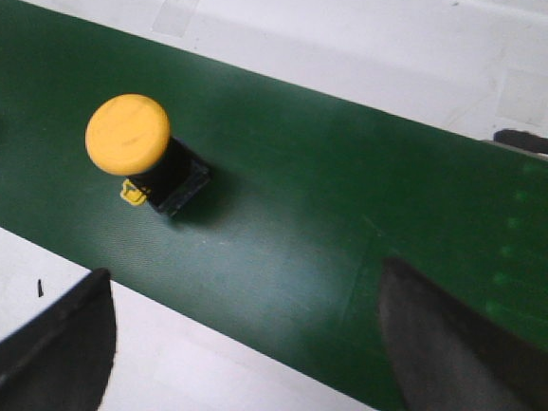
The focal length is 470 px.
> Is the yellow mushroom-head push button at x=136, y=150 sitting left or right of the fingertips?
For the yellow mushroom-head push button at x=136, y=150, it's left.
